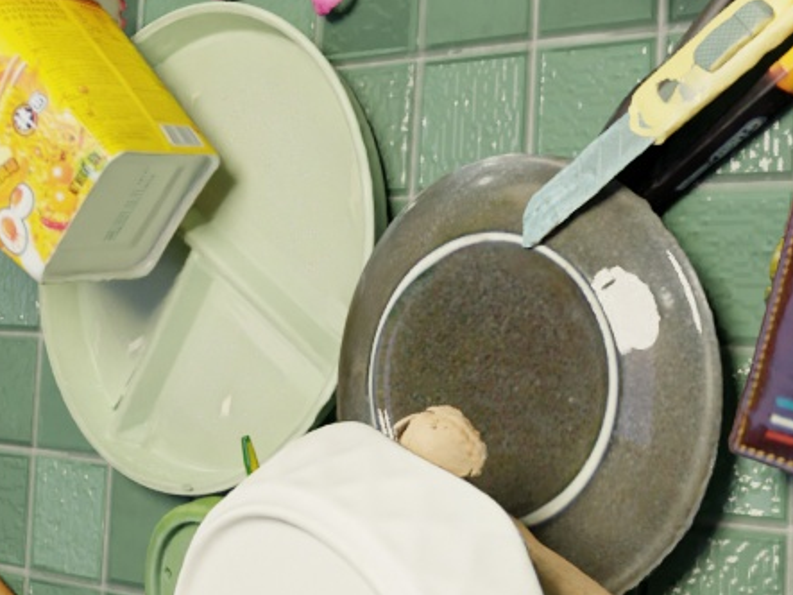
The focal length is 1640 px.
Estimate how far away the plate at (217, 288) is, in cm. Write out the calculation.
Edge pixels: (304, 33), (130, 481)
Physical size ≈ 22.5 cm
Size in pixels = sqrt((304 - 130)^2 + (481 - 33)^2) = 481 px
Distance from the camera = focal length * physical size / size in pixels = 1640 * 22.5 / 481 = 76.7 cm
